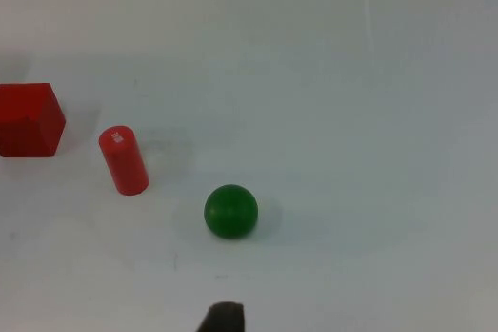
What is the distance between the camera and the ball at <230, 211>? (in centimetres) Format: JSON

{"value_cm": 45.5}

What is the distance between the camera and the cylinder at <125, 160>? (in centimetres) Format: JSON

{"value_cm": 47.7}

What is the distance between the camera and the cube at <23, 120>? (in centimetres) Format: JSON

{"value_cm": 50.8}

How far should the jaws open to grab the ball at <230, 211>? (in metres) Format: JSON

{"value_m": 0.043}

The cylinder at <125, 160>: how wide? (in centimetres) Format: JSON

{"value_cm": 2.9}

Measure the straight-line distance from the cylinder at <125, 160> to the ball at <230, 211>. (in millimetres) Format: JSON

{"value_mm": 99}

